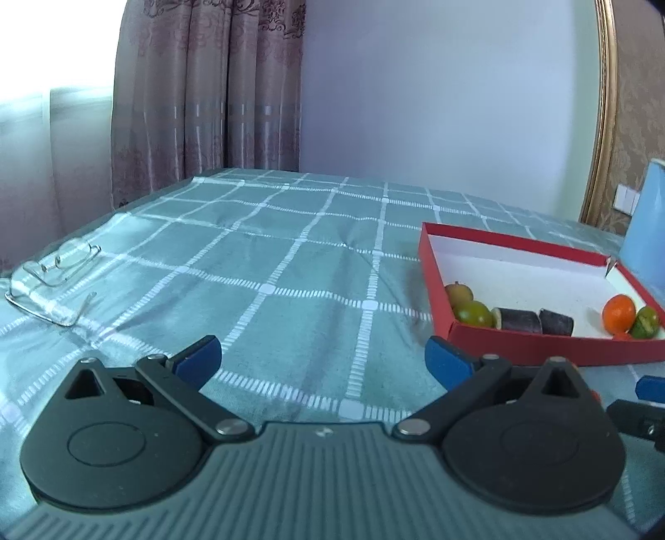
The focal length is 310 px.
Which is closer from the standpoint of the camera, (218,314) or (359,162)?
(218,314)

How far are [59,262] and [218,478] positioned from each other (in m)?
0.348

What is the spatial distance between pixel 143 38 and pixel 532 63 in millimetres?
1271

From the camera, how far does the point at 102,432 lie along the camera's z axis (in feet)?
0.156

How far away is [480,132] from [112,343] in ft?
3.891

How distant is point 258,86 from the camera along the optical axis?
1045 millimetres

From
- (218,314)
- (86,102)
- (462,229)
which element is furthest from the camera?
(86,102)

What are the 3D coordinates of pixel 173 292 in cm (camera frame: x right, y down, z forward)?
(-12.6, 2.4, 23.8)

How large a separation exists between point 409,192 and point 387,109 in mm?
674

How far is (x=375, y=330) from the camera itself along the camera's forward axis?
21.8cm

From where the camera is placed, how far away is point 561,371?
73 millimetres

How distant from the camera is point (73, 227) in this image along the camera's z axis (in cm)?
64.6

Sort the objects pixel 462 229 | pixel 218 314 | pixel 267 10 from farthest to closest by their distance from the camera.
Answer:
pixel 267 10 → pixel 462 229 → pixel 218 314

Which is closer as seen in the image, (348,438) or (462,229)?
(348,438)

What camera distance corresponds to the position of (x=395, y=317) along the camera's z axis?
23.2 cm

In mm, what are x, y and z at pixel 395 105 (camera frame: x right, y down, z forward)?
(270, -606, 1060)

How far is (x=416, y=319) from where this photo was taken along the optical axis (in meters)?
0.232

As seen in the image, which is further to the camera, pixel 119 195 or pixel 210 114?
pixel 210 114

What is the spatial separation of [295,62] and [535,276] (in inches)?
49.22

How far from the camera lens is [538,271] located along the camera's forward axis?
12.31 inches

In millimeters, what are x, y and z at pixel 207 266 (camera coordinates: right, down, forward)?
(-112, 3, 282)

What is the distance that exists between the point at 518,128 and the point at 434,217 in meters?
0.787

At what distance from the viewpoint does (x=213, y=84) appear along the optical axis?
0.768 m
